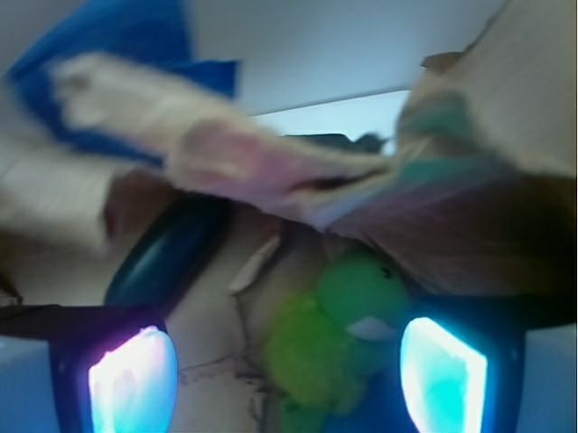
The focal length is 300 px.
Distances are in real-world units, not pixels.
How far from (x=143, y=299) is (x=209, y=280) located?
2.9 cm

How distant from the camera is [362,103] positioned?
152mm

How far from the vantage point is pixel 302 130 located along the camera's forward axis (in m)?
0.15

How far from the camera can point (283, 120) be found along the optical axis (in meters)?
0.15

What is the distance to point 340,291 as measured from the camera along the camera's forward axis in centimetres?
10.3

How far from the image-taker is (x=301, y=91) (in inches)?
5.47

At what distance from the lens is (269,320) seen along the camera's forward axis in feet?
0.41

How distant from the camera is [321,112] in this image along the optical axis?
0.15m

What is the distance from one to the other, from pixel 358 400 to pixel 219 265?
3.00 inches

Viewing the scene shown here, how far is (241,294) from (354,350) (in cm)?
5.2

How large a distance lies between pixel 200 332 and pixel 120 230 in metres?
0.06

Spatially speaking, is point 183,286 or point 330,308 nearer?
point 330,308

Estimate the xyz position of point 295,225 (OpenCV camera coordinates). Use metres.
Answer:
(0.009, 0.002, 0.132)

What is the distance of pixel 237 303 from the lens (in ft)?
0.42

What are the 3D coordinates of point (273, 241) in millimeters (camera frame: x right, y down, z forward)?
(-1, 9, 130)

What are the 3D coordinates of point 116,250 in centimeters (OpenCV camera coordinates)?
(-7.2, 1.3, 13.2)

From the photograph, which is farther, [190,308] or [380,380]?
[190,308]

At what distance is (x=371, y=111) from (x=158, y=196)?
0.11 metres

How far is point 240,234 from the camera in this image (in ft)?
0.45

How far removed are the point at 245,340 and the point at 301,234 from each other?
0.05 metres

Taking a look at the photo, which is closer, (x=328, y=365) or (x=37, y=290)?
(x=328, y=365)
